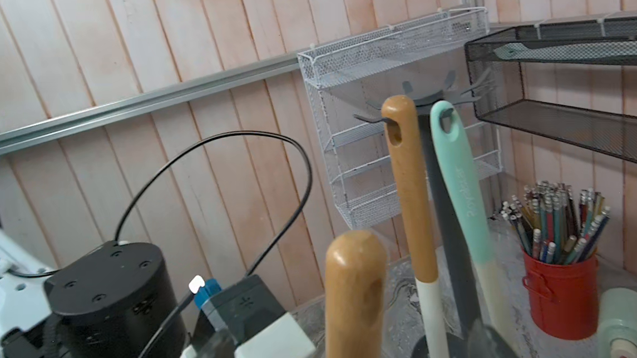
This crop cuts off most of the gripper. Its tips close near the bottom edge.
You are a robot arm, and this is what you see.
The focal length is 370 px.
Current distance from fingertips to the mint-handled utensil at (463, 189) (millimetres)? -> about 157 mm
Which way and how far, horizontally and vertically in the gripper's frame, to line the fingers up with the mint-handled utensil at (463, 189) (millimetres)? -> 65 mm right and 45 mm down
